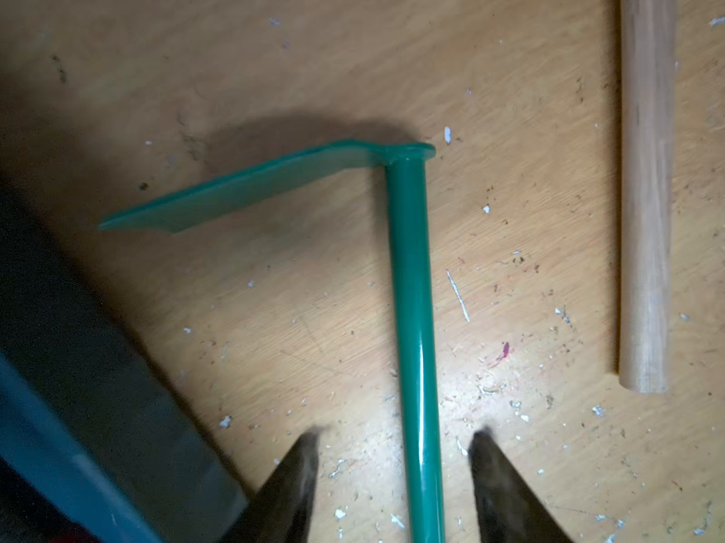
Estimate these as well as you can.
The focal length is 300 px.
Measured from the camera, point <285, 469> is 78 mm away.
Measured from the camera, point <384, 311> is 176 mm away.
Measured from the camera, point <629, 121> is 146 mm away.
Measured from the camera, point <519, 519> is 59 mm away.
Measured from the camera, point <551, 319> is 172 mm away.
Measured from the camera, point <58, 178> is 175 mm away.
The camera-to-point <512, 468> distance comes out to 73 mm.
